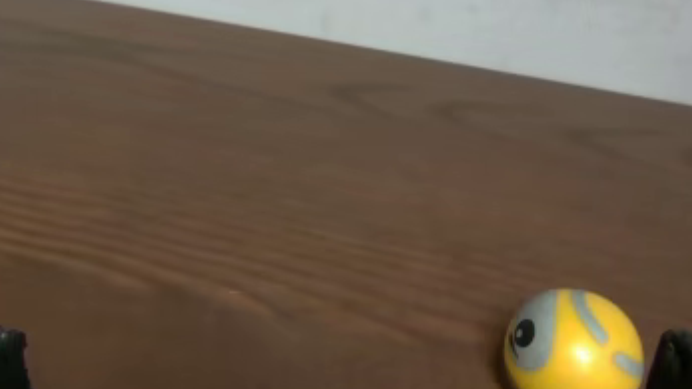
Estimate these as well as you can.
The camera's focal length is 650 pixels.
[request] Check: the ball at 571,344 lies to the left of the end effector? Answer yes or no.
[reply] No.
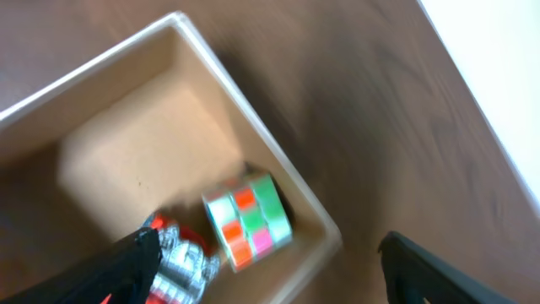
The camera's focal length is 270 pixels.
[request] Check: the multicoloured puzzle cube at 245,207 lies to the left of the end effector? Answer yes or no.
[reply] Yes.
